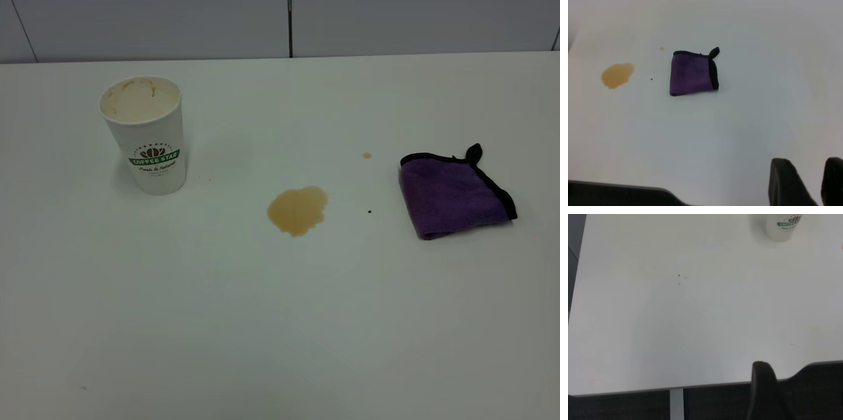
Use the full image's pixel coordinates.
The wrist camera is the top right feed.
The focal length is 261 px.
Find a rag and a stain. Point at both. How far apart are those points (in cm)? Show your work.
Rag: at (693, 75), depth ≈ 57.3 cm
Stain: at (618, 74), depth ≈ 60.1 cm
Difference across the image ≈ 17.3 cm
Depth difference = 60.1 - 57.3 = 2.8 cm
Distance = √(difference across the image² + depth difference²) = √(17.3² + 2.8²) = 17.5 cm
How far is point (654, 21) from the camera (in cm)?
68.9
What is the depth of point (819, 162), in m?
0.48
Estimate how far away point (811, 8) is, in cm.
69.9
